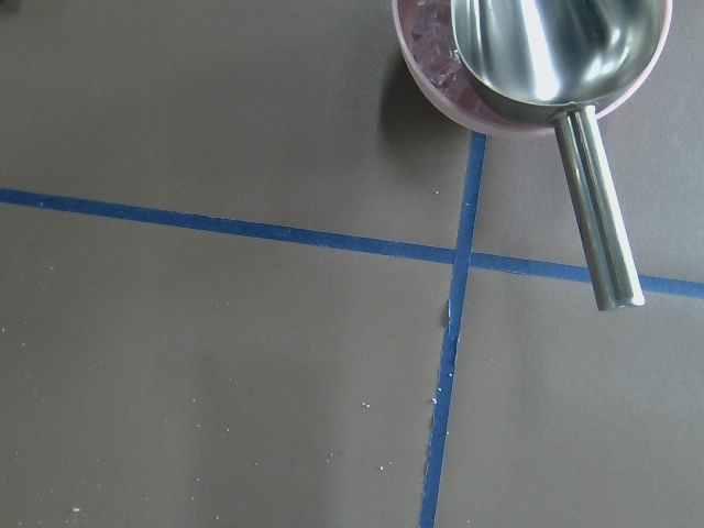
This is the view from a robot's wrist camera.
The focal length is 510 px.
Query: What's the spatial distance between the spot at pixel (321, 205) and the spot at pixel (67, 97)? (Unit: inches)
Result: Straight line: 7.5 inches.
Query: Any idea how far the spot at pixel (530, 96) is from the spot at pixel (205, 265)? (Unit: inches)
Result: Around 8.9 inches, point to point.
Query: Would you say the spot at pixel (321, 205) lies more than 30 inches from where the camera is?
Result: no
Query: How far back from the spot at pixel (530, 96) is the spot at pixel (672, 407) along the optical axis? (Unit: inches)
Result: 3.2 inches, approximately.
